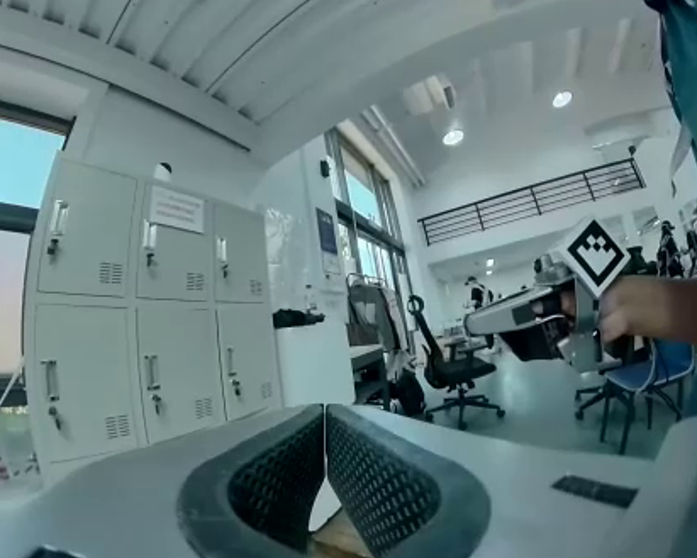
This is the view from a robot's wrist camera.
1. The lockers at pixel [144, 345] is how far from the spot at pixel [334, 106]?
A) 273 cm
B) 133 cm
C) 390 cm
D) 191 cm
D)
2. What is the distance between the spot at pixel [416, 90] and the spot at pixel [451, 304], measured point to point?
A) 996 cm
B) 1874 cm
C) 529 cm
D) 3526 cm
C)
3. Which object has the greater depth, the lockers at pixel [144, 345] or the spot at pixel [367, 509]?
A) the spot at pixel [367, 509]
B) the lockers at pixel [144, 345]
B)
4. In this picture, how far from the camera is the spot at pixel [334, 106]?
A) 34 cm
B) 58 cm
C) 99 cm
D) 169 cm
D)
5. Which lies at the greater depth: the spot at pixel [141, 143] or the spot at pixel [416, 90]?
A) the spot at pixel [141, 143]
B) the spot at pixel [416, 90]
B)
